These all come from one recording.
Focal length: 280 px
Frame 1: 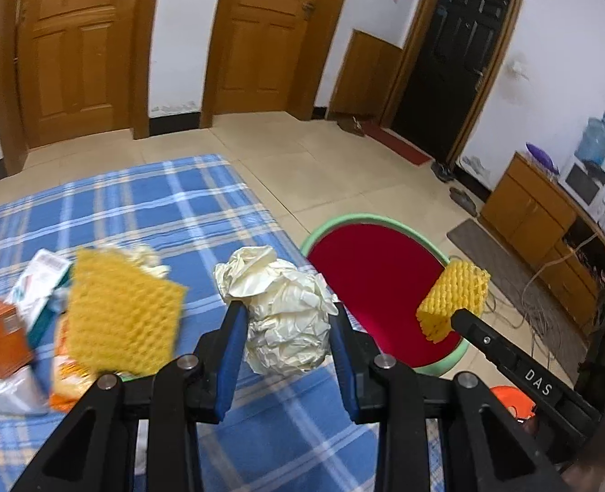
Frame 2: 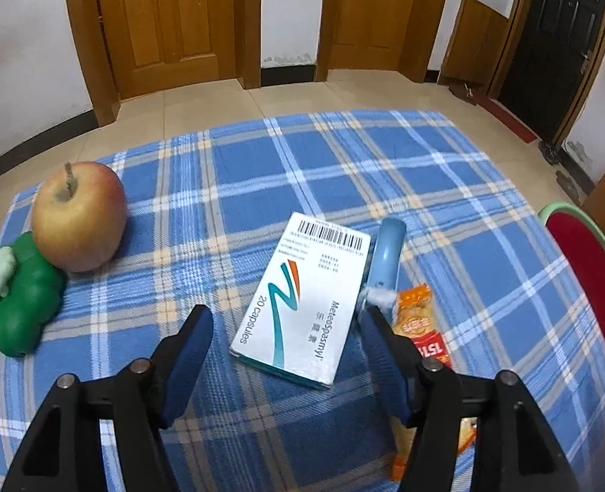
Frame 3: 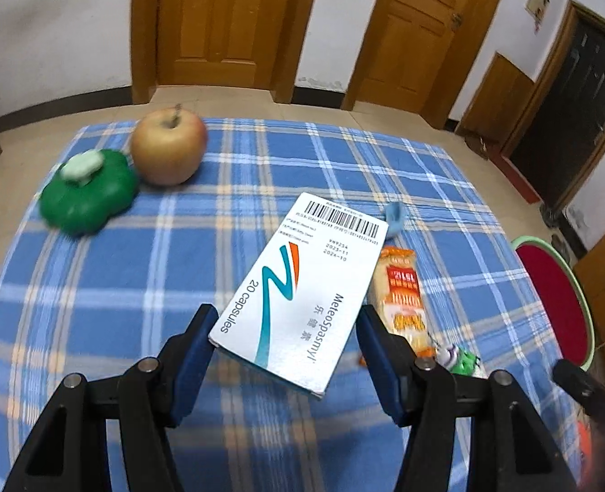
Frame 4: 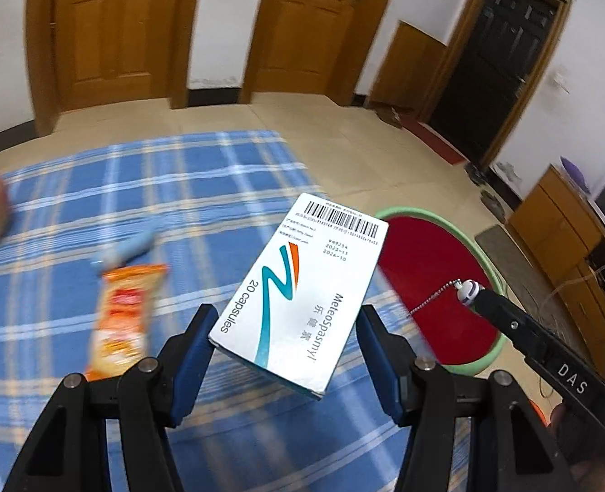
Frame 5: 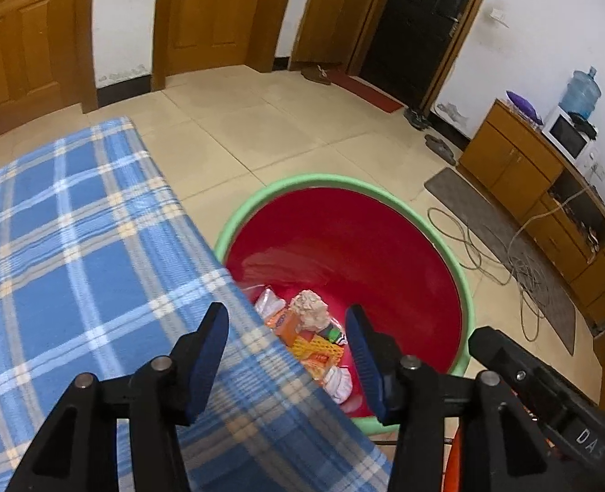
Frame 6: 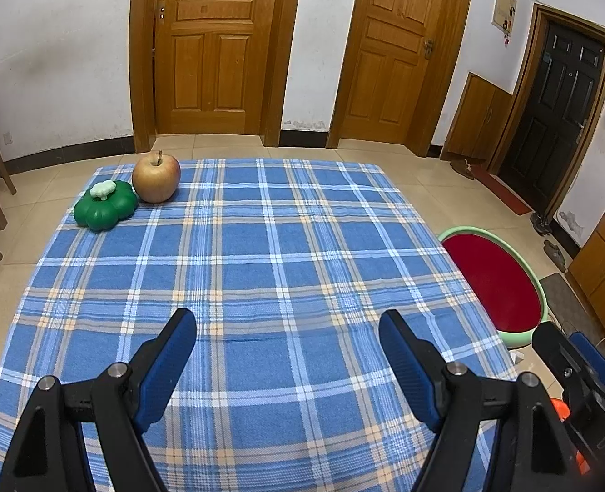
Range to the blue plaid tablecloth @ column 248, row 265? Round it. That's 0.30 metres.
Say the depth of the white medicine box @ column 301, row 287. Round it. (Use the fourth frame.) Roughly 0.11 metres.
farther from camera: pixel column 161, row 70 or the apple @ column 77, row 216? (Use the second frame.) Pixel column 161, row 70 is farther.
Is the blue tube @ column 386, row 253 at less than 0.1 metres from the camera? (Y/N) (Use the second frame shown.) N.
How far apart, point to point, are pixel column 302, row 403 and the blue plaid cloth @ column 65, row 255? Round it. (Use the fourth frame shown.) Around 0.23 metres, point to point.
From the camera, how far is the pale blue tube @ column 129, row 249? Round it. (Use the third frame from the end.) I'd estimate 0.20 metres.
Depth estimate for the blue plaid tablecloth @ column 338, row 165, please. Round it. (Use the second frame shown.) Maybe 0.23 metres.
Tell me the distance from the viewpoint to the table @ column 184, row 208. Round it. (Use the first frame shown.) It's 0.30 metres away.
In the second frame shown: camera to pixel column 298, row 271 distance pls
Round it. Close to 0.14 metres.
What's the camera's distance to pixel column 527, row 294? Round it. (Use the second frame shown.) Somewhere near 0.17 metres.
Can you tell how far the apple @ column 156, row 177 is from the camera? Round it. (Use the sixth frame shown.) Somewhere near 0.32 metres.
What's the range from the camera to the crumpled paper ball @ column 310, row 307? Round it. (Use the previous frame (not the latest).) It's roughly 0.42 metres from the lens.
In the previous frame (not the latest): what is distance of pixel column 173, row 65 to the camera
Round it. Its depth is about 1.48 metres.
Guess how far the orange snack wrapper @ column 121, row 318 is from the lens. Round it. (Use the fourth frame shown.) About 0.15 metres from the camera.
